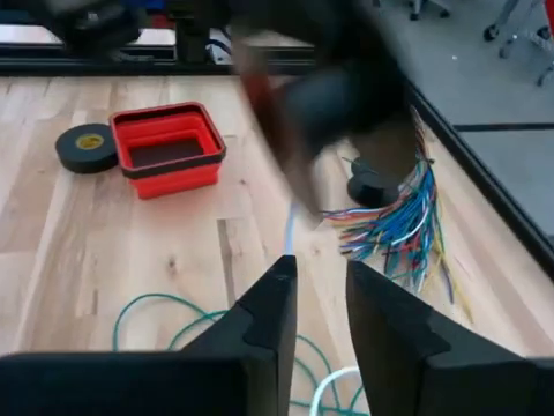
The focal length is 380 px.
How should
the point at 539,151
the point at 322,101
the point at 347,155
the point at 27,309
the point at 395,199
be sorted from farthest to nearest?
the point at 539,151
the point at 347,155
the point at 395,199
the point at 27,309
the point at 322,101

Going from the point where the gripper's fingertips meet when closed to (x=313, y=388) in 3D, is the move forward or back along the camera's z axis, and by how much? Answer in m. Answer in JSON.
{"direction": "forward", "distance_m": 0.198}

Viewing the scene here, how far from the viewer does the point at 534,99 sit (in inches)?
93.64

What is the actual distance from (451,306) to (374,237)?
10.6 cm

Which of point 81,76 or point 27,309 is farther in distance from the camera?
point 81,76

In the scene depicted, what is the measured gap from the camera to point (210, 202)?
44.0 centimetres

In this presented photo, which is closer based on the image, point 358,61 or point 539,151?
point 358,61

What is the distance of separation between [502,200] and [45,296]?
525 mm

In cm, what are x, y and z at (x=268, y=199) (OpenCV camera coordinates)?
(-1.0, -1.0, 45.4)

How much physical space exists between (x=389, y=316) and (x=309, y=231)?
13.90 inches

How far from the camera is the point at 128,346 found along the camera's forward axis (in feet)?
1.042

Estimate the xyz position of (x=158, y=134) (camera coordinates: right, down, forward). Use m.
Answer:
(-0.152, -0.095, 0.487)

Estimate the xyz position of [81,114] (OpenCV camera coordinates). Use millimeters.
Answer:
(-276, -131, 532)

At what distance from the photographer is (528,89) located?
247.2cm

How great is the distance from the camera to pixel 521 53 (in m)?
2.877

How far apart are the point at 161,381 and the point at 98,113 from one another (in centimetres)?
57.7

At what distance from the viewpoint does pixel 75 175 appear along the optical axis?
17.70 inches

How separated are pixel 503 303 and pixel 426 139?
0.282 meters

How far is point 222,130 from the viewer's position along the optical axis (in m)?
0.540

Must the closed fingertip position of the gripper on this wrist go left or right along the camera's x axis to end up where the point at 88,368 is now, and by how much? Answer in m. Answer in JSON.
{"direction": "left", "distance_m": 0.031}

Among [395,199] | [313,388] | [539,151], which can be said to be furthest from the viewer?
[539,151]

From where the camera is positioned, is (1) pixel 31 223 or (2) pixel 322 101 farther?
(1) pixel 31 223

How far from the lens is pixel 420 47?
9.062 ft

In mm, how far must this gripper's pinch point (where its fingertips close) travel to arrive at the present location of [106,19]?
147

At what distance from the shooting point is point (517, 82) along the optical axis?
252.5cm

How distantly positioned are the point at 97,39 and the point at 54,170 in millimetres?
343

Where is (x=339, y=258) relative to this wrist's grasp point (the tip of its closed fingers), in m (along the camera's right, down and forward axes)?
(0.054, 0.035, 0.293)
